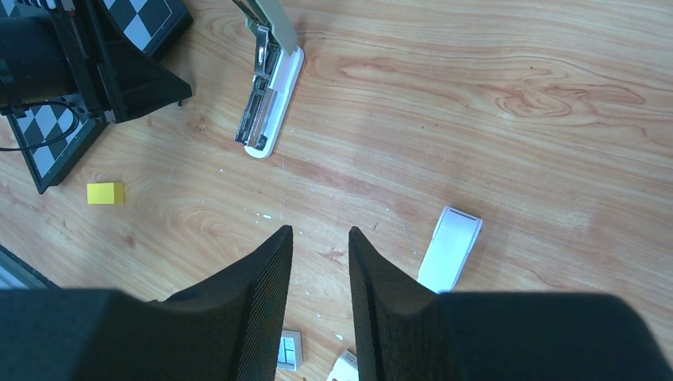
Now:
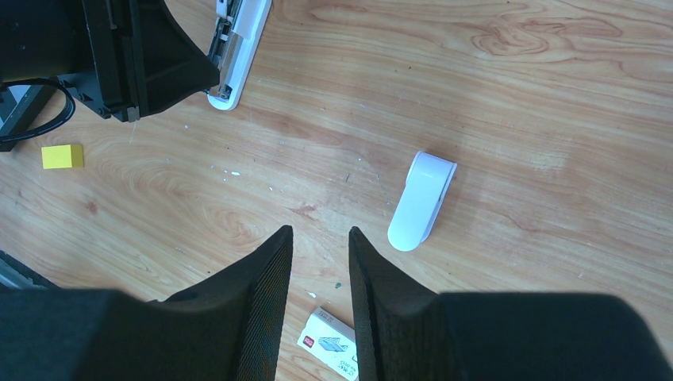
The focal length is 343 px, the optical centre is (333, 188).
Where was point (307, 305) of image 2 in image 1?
[334, 347]
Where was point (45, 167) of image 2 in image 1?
[89, 201]
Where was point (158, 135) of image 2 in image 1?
[195, 177]
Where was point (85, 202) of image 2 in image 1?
[124, 235]
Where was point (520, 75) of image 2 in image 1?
[544, 136]
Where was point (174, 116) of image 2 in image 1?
[211, 160]
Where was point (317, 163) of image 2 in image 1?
[345, 211]
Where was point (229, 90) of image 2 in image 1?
[265, 139]
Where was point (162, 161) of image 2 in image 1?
[197, 201]
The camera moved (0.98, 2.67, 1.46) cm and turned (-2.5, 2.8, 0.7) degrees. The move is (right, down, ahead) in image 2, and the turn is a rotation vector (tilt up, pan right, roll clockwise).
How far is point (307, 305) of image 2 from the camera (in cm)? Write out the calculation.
Same point in image 1: (334, 347)
Lens distortion: small
With the camera's turn undone = (334, 347) rotated by (2.5, -2.8, -0.7) degrees = (319, 329)
Disparity in y = 329 - 305 = 24 px
Pixels from centre = 329 - 188 = 141 px
Depth = (focal length * move down - pixels from centre * move ahead) / disparity = (343 * 2.67 - 141 * 1.46) / 24 = (915.81 - 205.86) / 24 = 709.95 / 24 = 29.6 cm
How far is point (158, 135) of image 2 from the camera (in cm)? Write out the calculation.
Same point in image 1: (195, 177)
Lens distortion: small
With the camera's turn undone = (195, 177) rotated by (2.5, -2.8, -0.7) degrees = (175, 163)
Disparity in y = 163 - 135 = 28 px
Pixels from centre = 163 - 188 = -25 px
Depth = (focal length * move down - pixels from centre * move ahead) / disparity = (343 * 2.67 - (-25) * 1.46) / 28 = (915.81 - (-36.5)) / 28 = 952.31 / 28 = 34.0 cm
